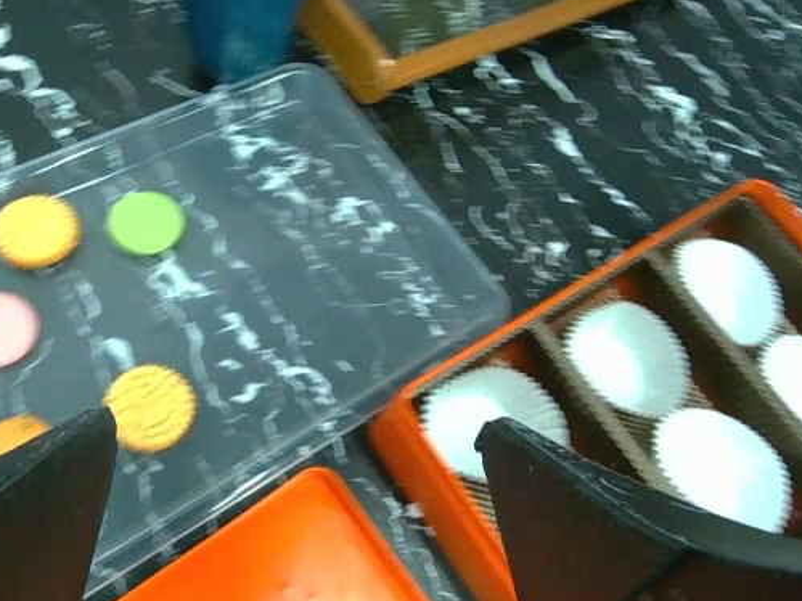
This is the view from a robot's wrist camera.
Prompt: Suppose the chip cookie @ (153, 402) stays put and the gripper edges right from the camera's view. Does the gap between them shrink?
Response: no

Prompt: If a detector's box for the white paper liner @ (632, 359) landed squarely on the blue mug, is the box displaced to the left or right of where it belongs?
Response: left

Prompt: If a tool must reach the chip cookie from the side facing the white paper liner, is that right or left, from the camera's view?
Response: right

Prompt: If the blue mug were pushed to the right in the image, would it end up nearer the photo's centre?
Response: yes

